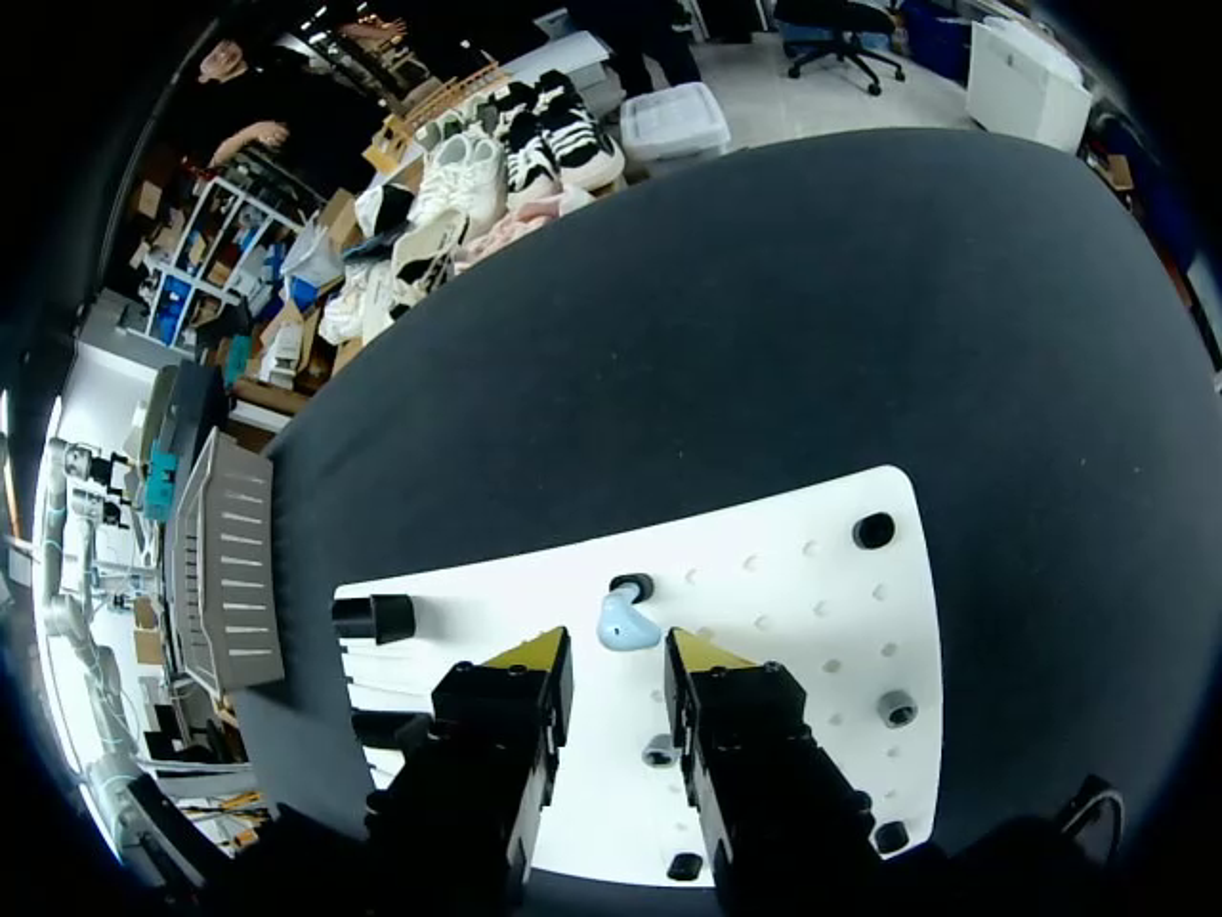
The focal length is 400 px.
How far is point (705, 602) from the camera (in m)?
0.127
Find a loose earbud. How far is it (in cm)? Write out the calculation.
Pixel: (625, 619)
Opposite edges: (597, 639), (642, 613)
Span in the image = √((642 − 597)² + (639 − 613)²) = 52 px
Real span ≈ 1.4 cm
Depth = focal length × real span ÷ span in the image = 400 × 1.4 ÷ 52 = 10.8 cm
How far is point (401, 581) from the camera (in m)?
0.178
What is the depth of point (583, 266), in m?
0.183
